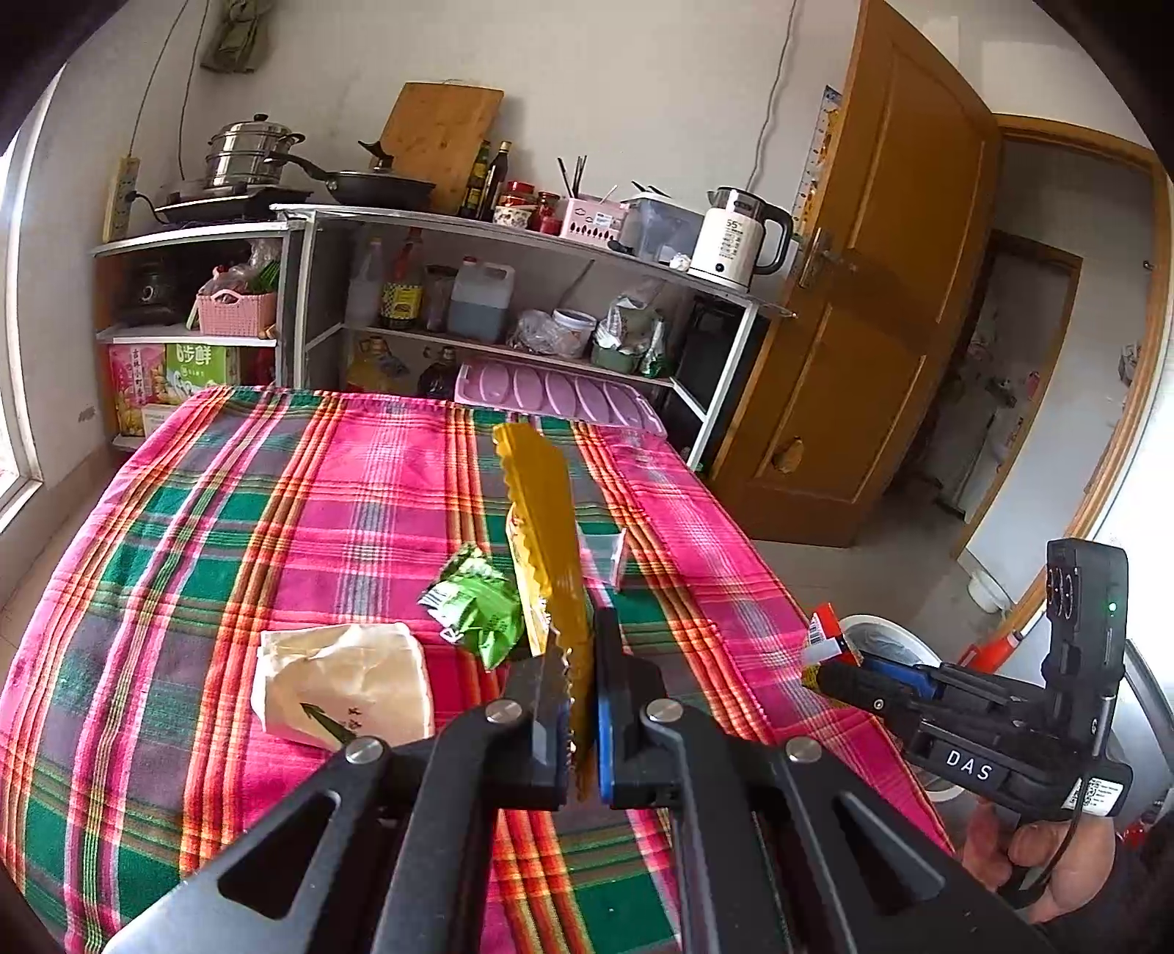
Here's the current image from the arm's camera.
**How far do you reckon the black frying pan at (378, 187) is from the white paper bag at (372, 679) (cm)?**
102.8 cm.

